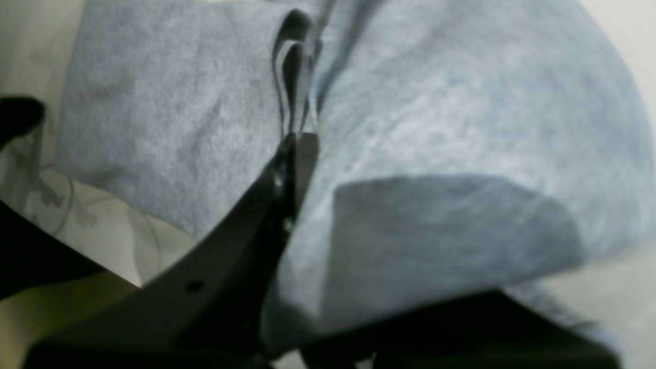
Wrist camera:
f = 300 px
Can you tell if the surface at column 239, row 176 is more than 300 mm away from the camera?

No

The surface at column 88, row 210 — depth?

297 mm

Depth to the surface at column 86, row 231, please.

301 mm

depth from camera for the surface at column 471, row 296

58 mm

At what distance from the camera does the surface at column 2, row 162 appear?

357 mm

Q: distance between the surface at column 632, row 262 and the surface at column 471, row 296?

143 mm

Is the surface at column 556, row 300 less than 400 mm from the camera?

Yes

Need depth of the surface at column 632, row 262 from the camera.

141 mm

